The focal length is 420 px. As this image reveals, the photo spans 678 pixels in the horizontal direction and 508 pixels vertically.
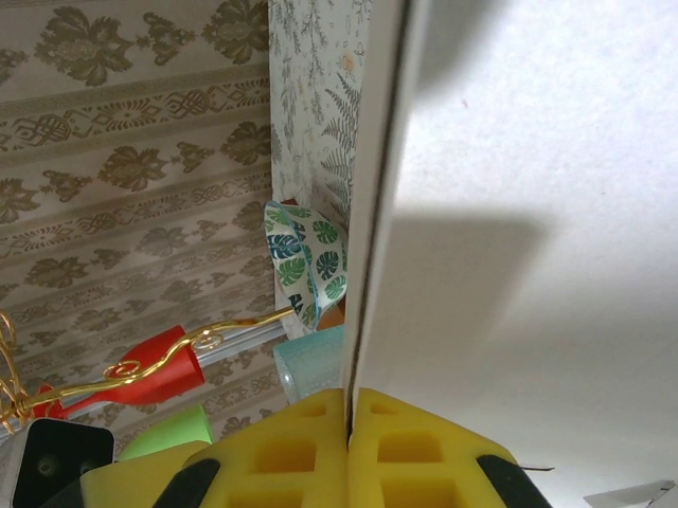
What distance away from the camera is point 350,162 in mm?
324

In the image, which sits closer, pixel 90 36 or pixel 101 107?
pixel 90 36

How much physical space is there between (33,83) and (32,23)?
0.052m

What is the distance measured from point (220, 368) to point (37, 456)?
2.356 ft

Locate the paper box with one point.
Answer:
[530, 212]

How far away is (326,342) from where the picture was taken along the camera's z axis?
0.305m

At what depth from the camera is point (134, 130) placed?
16.86 inches

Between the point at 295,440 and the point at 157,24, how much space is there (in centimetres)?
40.1

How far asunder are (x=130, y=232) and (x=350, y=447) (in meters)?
0.550

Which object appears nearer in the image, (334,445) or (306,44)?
(334,445)

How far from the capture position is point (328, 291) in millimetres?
343

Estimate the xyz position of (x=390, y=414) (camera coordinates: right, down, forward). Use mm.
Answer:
(9, 30, 78)

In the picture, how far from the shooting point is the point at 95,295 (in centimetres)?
60.4

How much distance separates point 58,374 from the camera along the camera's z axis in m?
0.716

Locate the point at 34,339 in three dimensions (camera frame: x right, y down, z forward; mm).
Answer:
(-464, 129, 616)

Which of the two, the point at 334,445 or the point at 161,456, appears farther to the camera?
the point at 161,456

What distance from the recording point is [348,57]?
276 millimetres

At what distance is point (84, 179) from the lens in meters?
0.447
